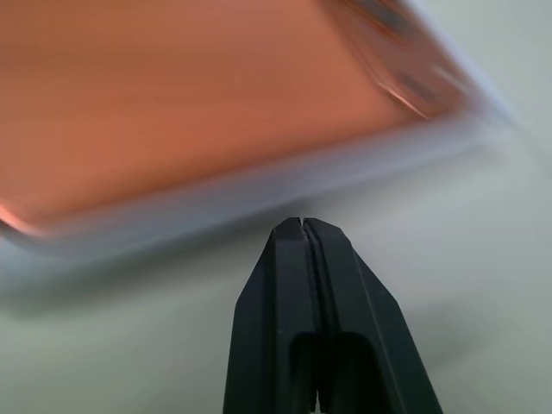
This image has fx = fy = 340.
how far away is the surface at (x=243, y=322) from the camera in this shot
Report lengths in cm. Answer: 6.1 cm
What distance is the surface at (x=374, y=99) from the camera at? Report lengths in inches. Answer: 5.8 in
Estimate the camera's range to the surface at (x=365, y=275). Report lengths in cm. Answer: 7.0 cm
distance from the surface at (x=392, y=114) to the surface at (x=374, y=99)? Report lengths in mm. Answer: 10 mm
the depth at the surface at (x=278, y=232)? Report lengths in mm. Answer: 79 mm
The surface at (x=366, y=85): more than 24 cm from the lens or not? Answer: no
